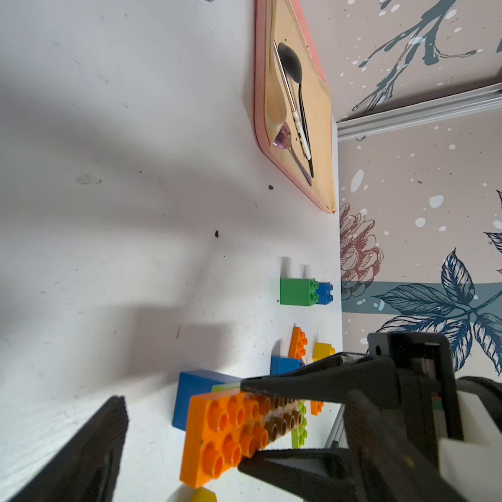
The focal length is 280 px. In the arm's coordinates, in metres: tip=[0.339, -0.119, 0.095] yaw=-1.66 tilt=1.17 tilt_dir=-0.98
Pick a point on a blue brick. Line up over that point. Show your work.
Blue brick: at (196, 382)
Going straight down, the gripper lands at: (83, 372)
Offset right in the picture: about 0.075 m
Offset up in the picture: about -0.021 m
Picture right, in the arm's axes = (cos(yaw), sin(yaw)) = (cos(-1.66), sin(-1.66)) = (-0.089, -0.996)
Picture up, in the arm's axes = (-sin(yaw), cos(yaw)) = (0.996, -0.089)
Move = offset right * picture right + offset up * picture up = 0.075 * (-0.089, -0.996) + (-0.021) * (0.996, -0.089) = (-0.028, -0.073) m
Goal = tip + move = (0.339, -0.119) + (-0.028, -0.073) = (0.311, -0.192) m
Length of the move = sqrt((-0.028)^2 + (-0.073)^2) = 0.078 m
Lined up to begin with (within 0.02 m)? 0.078 >= 0.02, so no
